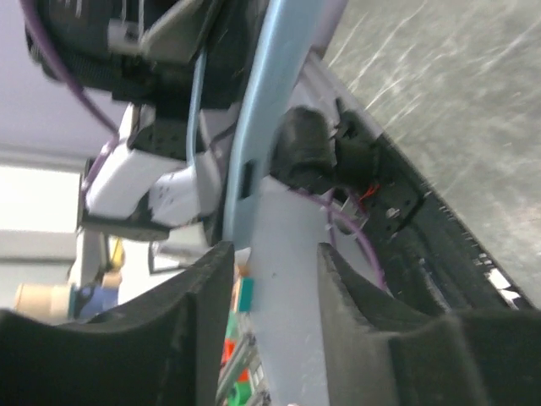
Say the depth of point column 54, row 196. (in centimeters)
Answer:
314.2
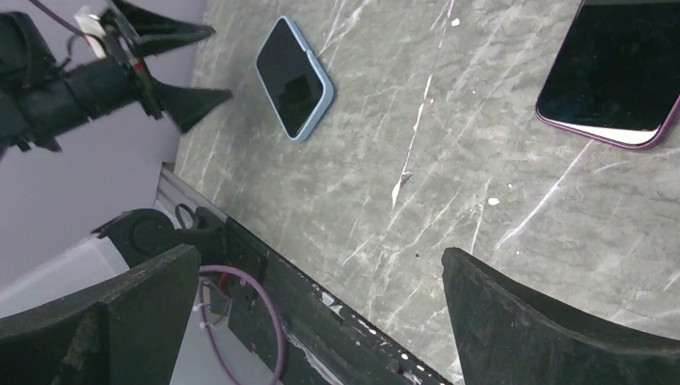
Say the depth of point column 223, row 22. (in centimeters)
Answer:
63.3
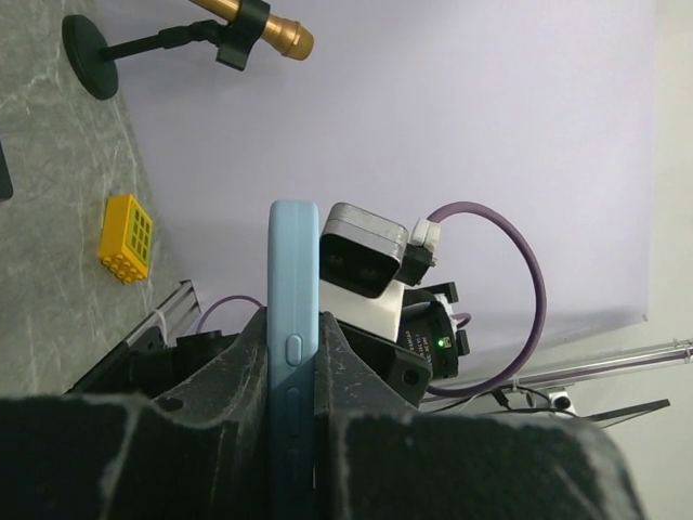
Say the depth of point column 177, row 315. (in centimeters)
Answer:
74.5
